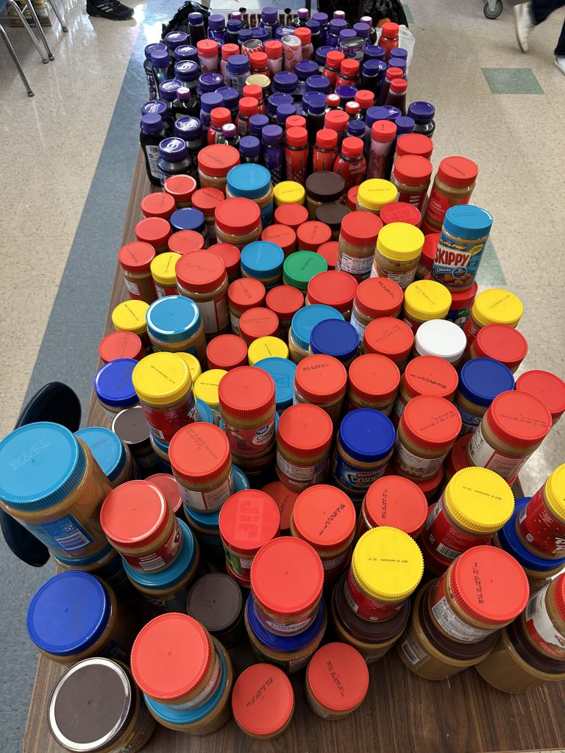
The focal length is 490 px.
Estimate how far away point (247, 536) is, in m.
0.740
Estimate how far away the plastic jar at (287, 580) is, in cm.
65.4
